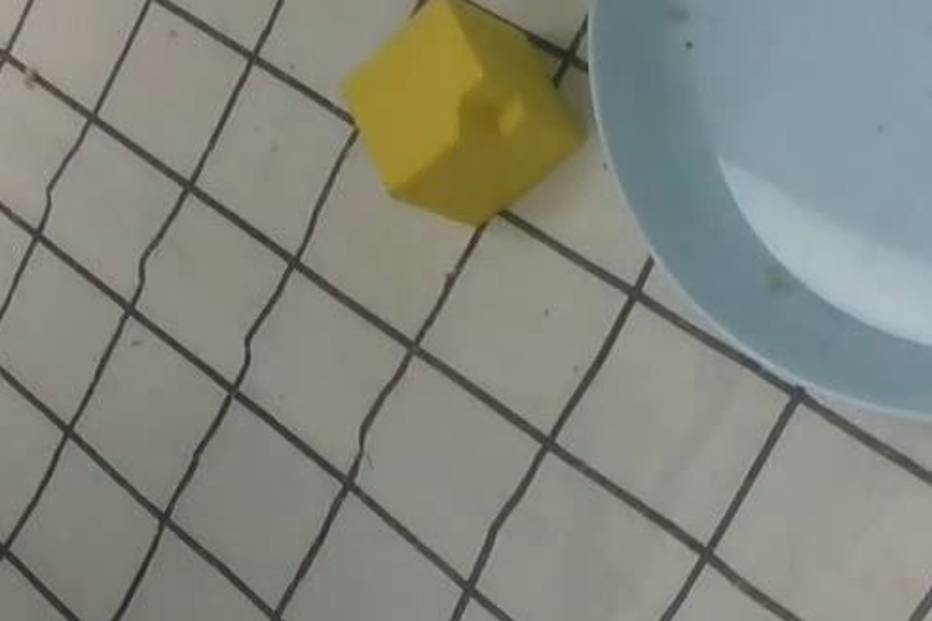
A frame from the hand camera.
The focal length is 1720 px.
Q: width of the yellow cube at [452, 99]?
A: About 4.7 cm across.
